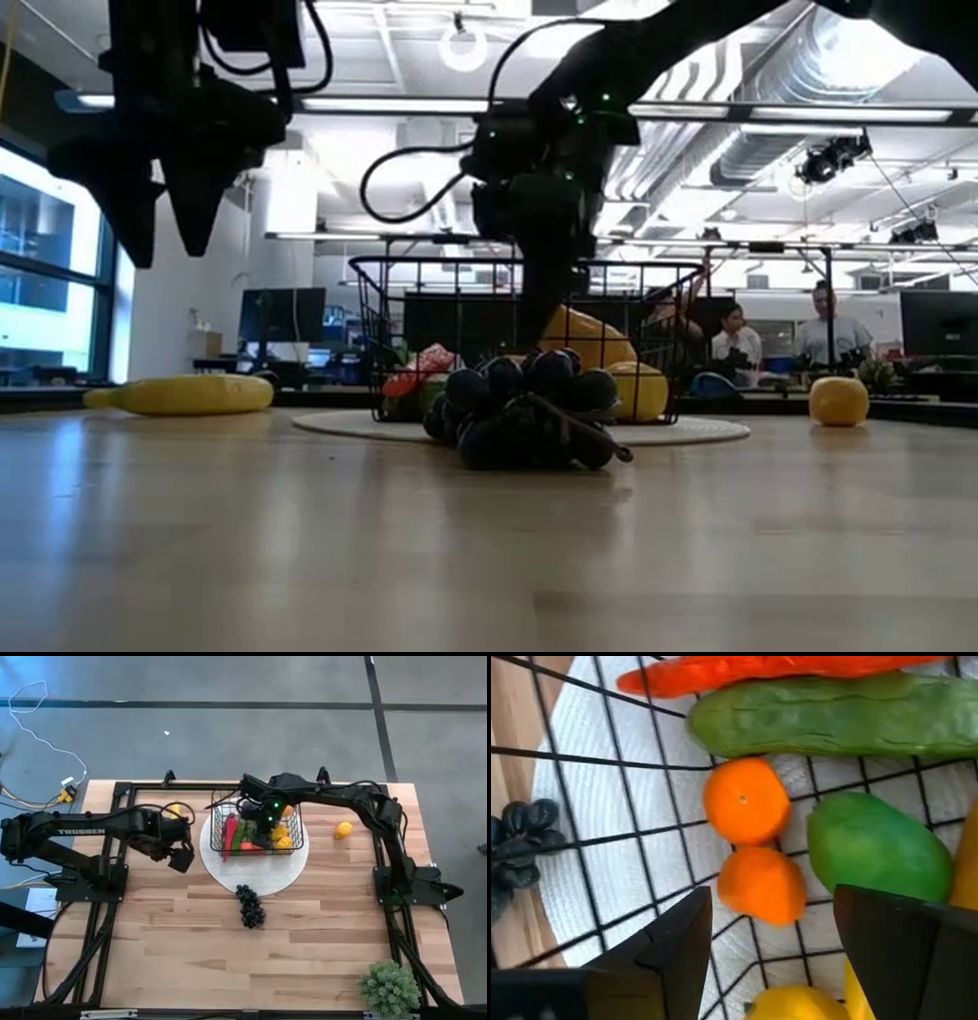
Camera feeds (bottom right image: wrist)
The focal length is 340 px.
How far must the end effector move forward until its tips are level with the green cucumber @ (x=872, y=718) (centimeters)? 4.6 centimeters.
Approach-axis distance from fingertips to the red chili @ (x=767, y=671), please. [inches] 2.1 inches.
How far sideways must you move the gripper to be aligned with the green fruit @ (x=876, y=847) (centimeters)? Right 4.1 centimeters.
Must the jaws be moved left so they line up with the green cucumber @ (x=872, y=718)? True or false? False.
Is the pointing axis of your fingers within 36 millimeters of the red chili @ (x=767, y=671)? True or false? False.
